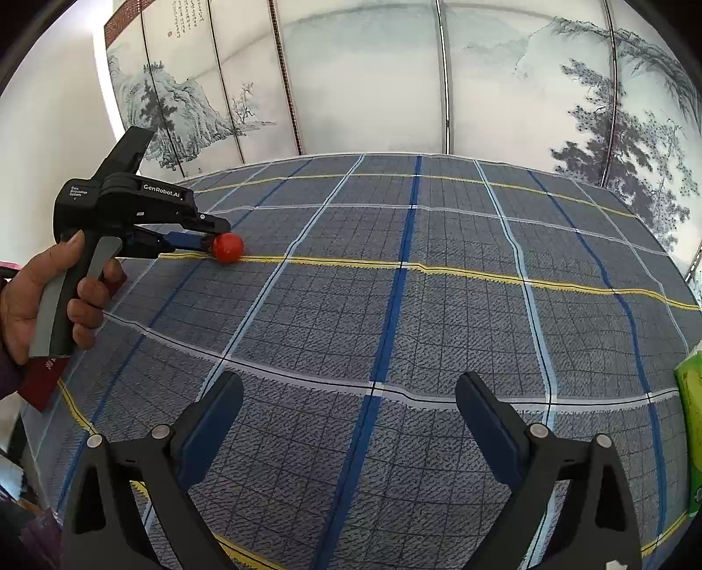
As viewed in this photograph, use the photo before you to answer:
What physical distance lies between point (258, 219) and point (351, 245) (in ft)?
0.470

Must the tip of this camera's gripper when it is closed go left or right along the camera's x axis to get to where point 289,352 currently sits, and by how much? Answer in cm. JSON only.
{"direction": "left", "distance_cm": 3.9}

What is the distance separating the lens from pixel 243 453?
120mm

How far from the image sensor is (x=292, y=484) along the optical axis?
4.22 inches

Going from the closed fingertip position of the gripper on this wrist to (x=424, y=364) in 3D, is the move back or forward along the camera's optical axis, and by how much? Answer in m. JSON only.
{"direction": "forward", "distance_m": 0.019}

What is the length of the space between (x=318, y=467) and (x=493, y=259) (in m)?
0.203

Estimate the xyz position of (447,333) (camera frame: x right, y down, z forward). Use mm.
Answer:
(62, 22, 161)

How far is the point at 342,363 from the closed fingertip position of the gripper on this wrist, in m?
0.028

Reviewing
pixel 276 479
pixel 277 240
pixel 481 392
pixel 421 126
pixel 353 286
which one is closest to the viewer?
pixel 481 392

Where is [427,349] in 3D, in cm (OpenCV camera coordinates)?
(4.6, 3.1, 15.5)

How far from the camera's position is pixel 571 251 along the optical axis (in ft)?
0.668

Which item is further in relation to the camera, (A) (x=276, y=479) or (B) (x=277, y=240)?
(B) (x=277, y=240)

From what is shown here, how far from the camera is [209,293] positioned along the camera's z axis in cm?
21.9

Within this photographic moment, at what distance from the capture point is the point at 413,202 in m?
0.292

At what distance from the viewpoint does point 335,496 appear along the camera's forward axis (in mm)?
102

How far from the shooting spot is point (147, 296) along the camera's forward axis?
23.5 centimetres

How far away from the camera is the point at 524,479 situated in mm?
44

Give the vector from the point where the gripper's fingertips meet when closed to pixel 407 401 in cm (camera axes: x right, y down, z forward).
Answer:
(3.0, 1.8, 0.4)

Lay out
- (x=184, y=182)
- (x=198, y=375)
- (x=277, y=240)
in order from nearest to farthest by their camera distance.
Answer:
1. (x=198, y=375)
2. (x=277, y=240)
3. (x=184, y=182)

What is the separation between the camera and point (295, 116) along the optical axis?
2.421ft

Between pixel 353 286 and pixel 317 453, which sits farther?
pixel 353 286

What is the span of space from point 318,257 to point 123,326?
217mm

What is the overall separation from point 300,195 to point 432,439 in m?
0.331

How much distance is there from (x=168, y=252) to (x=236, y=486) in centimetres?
25.2

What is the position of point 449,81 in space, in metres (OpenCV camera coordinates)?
(0.275, -0.598, 0.529)

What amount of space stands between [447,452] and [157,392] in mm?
191
